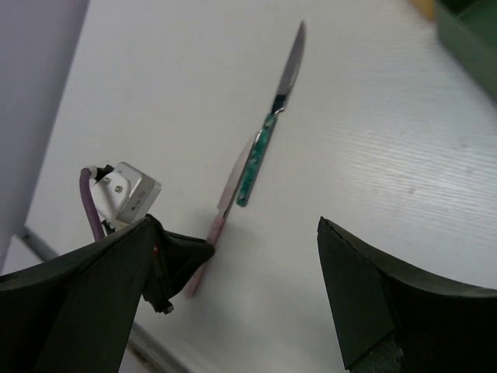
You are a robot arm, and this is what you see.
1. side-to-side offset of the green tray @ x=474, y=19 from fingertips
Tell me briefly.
Roughly 20.7cm right.
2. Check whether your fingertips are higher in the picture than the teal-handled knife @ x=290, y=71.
No.
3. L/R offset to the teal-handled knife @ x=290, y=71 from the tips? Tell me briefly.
Probably 5.5cm right.
